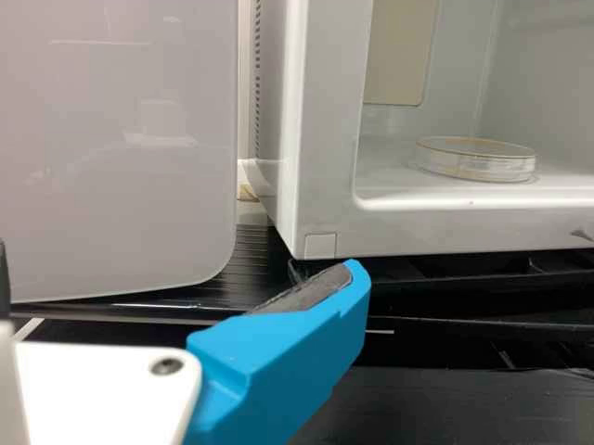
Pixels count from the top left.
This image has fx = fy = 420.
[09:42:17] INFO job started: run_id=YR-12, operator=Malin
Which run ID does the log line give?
The run ID in the log line is YR-12.
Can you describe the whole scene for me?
A white box-shaped appliance that looks like a microwave stands open on a dark, glossy surface, with a clear round dish inside on the right. A large pale grey panel with a rounded corner fills the left side. In the foreground is a blue gripper finger with a dark pad, next to a white part with a screw or hole in it.
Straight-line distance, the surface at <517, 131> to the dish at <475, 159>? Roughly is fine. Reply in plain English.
Straight-line distance, the surface at <517, 131> to the dish at <475, 159>: 17 cm.
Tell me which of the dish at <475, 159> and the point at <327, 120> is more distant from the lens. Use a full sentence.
Of the dish at <475, 159> and the point at <327, 120>, the one sitting further away is the dish.
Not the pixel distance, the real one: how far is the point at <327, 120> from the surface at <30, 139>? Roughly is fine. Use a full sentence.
As the crow flies, the point at <327, 120> to the surface at <30, 139> is 15 cm.
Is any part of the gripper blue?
Yes, the gripper's finger is bright blue.
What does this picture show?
A blue gripper finger reaches up in front of an open white appliance with a shallow, clear round dish inside.
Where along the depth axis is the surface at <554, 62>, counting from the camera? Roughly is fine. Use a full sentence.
As far as I can tell, the surface at <554, 62> is 39 cm from the camera.
